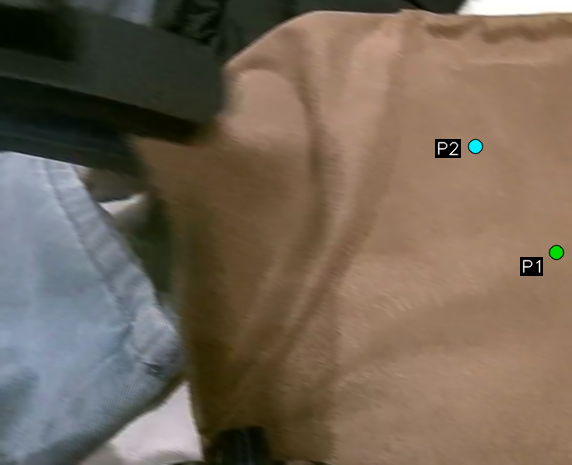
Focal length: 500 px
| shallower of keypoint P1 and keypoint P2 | Keypoint P1. |
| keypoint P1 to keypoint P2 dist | 2.1 inches. |
